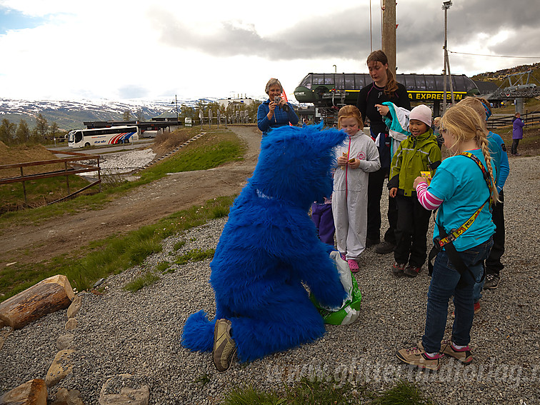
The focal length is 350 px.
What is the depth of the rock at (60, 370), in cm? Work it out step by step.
Endpoints: (69, 349), (50, 387)
Real span ≈ 36.1 cm
Apparent span = √((69 − 50)² + (387 − 349)²) = 42 px
Depth = focal length × real span / apparent span = 350 × 36.1 / 42 = 300.8 cm
